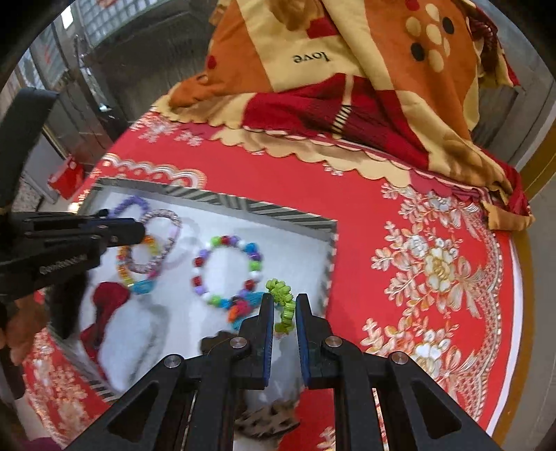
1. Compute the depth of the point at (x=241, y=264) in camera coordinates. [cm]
19.4 cm
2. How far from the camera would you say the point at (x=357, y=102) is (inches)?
10.3 in
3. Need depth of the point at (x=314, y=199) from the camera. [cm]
22.7 cm
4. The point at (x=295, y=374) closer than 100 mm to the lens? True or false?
false
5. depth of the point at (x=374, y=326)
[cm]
17.1 cm
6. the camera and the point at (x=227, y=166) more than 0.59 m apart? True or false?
false
